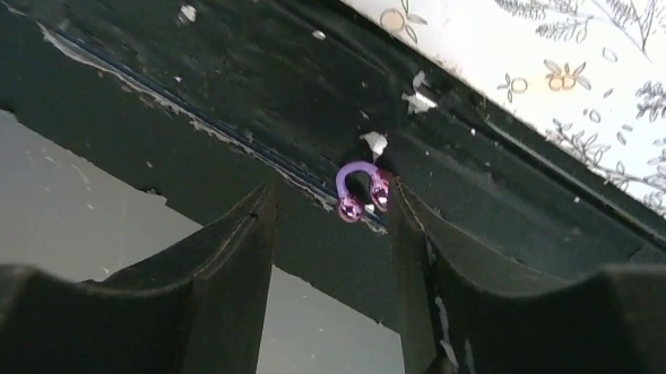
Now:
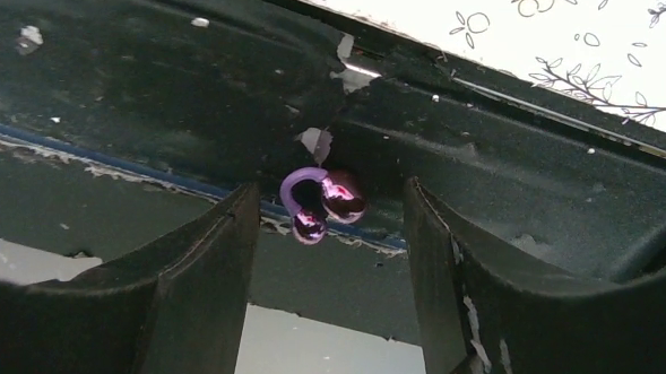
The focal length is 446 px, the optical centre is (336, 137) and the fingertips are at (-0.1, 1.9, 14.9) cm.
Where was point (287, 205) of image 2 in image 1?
[338, 187]
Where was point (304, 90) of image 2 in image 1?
[378, 103]
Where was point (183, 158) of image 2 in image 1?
[265, 132]
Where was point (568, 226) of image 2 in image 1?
[547, 257]
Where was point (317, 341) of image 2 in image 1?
[320, 314]
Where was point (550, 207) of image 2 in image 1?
[536, 238]
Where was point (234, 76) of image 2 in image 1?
[328, 79]
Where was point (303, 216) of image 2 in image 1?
[348, 199]
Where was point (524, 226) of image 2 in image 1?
[513, 248]
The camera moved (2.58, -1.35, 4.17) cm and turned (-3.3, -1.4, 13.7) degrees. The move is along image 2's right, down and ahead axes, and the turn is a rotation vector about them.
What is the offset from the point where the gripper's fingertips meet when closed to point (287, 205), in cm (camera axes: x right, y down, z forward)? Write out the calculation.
In image 1: (338, 187)
Lens distortion: small
Corrected for the turn = (338, 187) rotated by (3.3, 1.4, -13.7) degrees = (357, 158)
Parallax in x = 357 − 287 = 70 px
Pixels from centre = 357 − 336 = 21 px
Depth = (focal length × move right − pixels from centre × move ahead) ÷ parallax = (446 × 2.58 − 21 × 4.17) ÷ 70 = (1150.68 − 87.57) ÷ 70 = 1063.11 ÷ 70 = 15.2 cm
Right of the camera = (x − centre x) × depth ÷ focal length = (287 − 336) × 15.2 ÷ 446 = -1.7 cm
Down from the camera = (y − centre y) × depth ÷ focal length = (205 − 137) × 15.2 ÷ 446 = 2.3 cm
Offset = (right, down, depth) − fingertips = (-1.7, 2.3, 15.2) − (-0.1, 1.9, 14.9) = (-1.6, 0.4, 0.3) cm
Is that point where the fingertips would close? yes
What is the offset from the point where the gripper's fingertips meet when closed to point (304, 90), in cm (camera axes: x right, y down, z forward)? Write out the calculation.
In image 1: (378, 103)
Lens distortion: small
Corrected for the turn = (378, 103) rotated by (3.3, 1.4, -13.7) degrees = (377, 67)
Parallax in x = 377 − 304 = 73 px
Pixels from centre = 377 − 336 = 41 px
Depth = (focal length × move right − pixels from centre × move ahead) ÷ parallax = (446 × 2.58 − 41 × 4.17) ÷ 73 = (1150.68 − 170.97) ÷ 73 = 979.71 ÷ 73 = 13.4 cm
Right of the camera = (x − centre x) × depth ÷ focal length = (304 − 336) × 13.4 ÷ 446 = -1.0 cm
Down from the camera = (y − centre y) × depth ÷ focal length = (90 − 137) × 13.4 ÷ 446 = -1.4 cm
Offset = (right, down, depth) − fingertips = (-1.0, -1.4, 13.4) − (-0.1, 1.9, 14.9) = (-0.9, -3.3, -1.5) cm
Is that point where the fingertips would close? no
